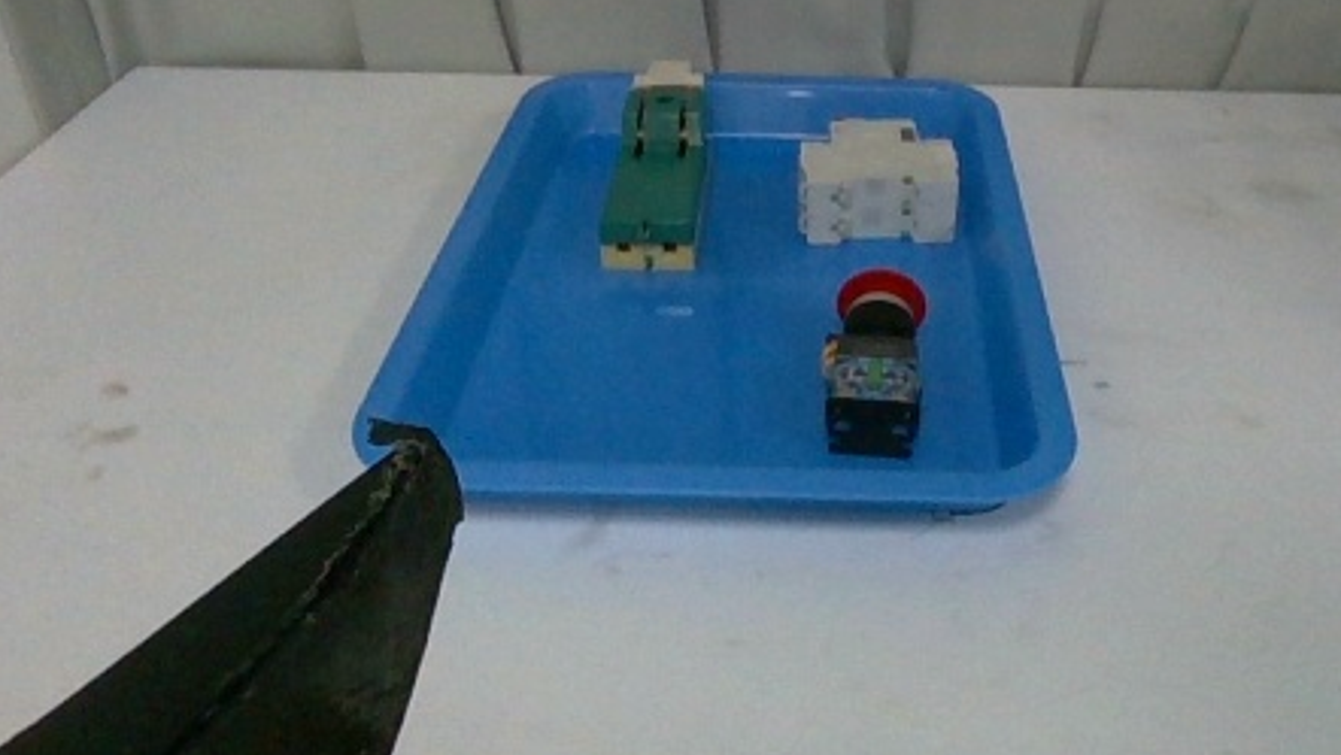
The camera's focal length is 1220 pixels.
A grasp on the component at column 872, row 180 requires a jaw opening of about 8 centimetres.
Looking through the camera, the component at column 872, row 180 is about 58 centimetres away.
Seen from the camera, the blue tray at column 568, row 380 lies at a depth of 51 centimetres.
